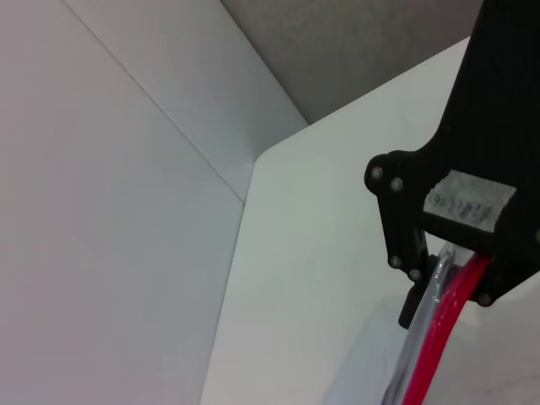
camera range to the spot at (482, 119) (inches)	5.4
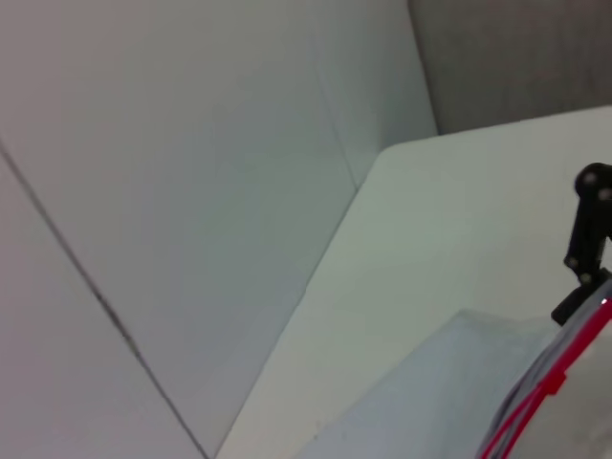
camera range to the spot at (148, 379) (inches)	15.3
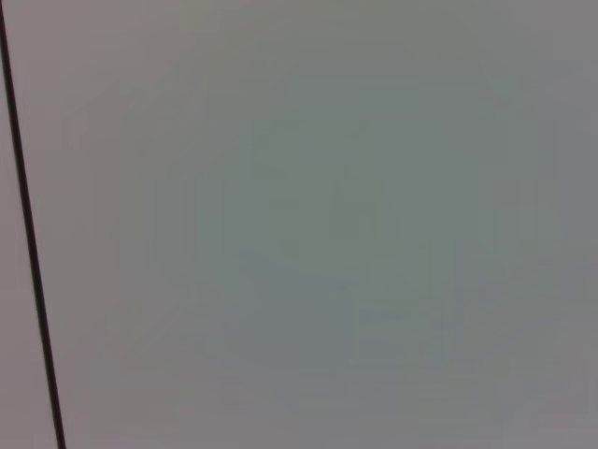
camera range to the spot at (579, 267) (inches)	14.2
